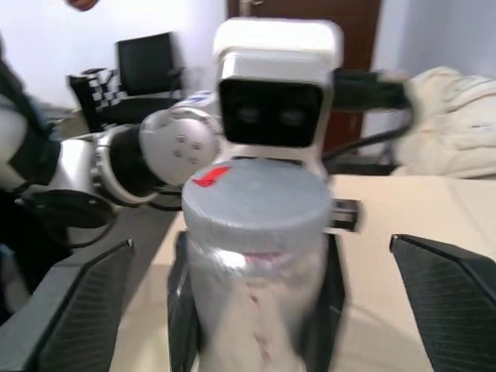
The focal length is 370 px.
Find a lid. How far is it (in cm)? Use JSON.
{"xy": [243, 205], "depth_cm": 9.3}
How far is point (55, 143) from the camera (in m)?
0.293
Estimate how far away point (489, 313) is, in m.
0.064
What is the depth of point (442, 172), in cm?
97.5
